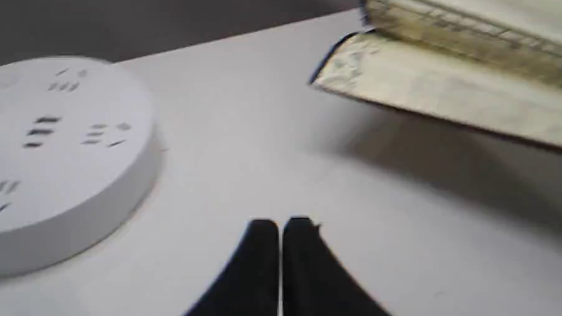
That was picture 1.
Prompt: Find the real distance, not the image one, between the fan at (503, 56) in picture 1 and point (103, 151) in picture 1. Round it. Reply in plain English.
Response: The distance from the fan at (503, 56) in picture 1 to point (103, 151) in picture 1 is 8 inches.

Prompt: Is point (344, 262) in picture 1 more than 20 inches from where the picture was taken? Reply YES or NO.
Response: NO

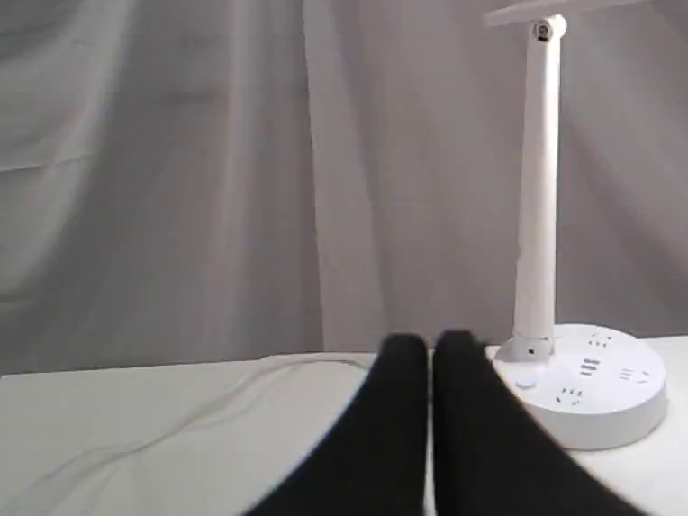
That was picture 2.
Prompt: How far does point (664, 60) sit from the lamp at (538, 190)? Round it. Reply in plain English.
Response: The direct distance between the lamp at (538, 190) and point (664, 60) works out to 38 inches.

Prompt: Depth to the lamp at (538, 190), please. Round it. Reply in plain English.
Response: The picture puts the lamp at (538, 190) at a depth of 25 inches.

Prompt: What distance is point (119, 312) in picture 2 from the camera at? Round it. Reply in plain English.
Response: In camera coordinates, point (119, 312) in picture 2 has a depth of 65 inches.

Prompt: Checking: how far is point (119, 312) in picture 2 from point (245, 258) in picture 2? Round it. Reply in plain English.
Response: The real-world distance between point (119, 312) in picture 2 and point (245, 258) in picture 2 is approximately 11 inches.

